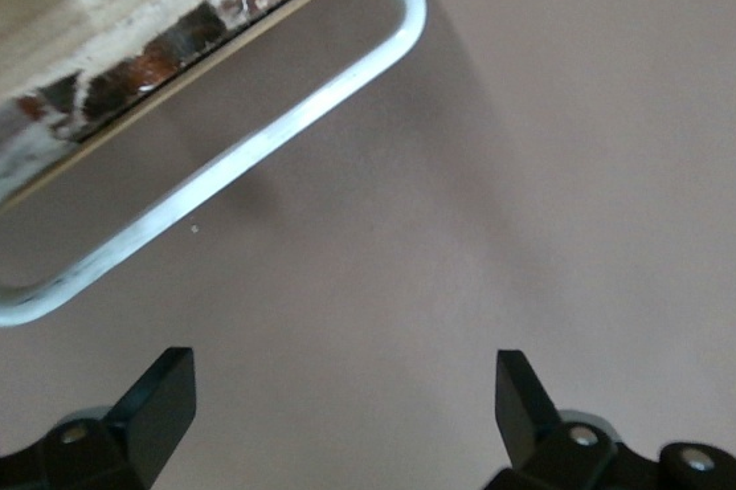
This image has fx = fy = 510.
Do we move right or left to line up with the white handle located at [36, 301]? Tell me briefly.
From what I can see, left.
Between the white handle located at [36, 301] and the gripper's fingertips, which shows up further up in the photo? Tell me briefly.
The white handle located at [36, 301] is further up in the photo.
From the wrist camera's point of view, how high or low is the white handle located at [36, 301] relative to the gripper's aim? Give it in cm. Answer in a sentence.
Jog 2.7 cm up.
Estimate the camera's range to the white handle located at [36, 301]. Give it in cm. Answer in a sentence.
That's 15.5 cm.
